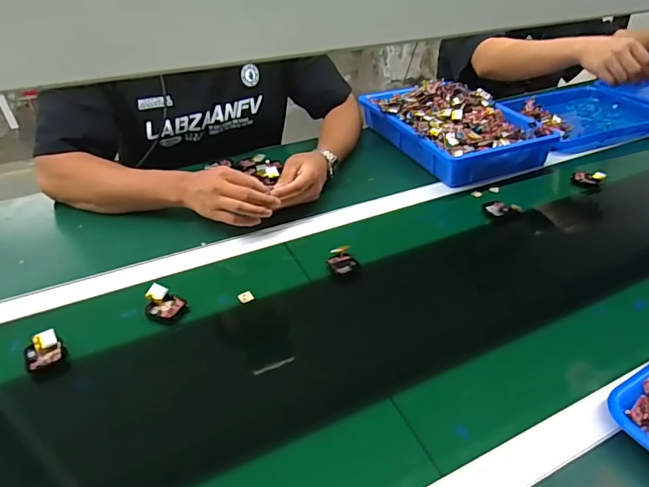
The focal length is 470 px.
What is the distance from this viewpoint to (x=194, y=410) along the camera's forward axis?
3.003ft

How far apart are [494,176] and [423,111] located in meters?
0.195

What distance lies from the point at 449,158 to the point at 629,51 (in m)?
0.384

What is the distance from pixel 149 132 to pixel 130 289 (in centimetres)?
32.3

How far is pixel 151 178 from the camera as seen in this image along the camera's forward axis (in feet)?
2.394

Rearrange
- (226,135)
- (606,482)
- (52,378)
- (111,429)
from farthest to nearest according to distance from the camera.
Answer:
(226,135)
(111,429)
(52,378)
(606,482)

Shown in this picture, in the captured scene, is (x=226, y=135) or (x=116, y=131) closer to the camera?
(x=116, y=131)

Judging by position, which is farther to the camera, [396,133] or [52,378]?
[396,133]

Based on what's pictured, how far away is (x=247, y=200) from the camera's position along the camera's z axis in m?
0.671

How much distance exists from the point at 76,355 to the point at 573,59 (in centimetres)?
93.7

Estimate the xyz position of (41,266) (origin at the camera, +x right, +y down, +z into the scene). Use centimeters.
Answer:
(-41.5, 3.5, 73.5)

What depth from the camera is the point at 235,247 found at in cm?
69.9

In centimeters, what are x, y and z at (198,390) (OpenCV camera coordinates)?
(-23.9, 28.3, 92.1)

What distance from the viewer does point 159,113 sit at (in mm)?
830

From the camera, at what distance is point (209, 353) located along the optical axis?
37.23 inches

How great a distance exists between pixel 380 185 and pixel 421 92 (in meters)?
0.270

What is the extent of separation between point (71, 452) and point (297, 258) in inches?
18.95

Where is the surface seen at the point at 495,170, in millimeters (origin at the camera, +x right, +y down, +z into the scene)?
(306, -129, 805)

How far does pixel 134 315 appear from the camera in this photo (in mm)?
597

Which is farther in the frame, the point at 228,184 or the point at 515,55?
the point at 515,55

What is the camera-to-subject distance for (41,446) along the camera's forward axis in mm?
727

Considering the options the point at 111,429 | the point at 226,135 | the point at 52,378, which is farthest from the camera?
the point at 226,135

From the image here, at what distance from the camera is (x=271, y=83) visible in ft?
2.954
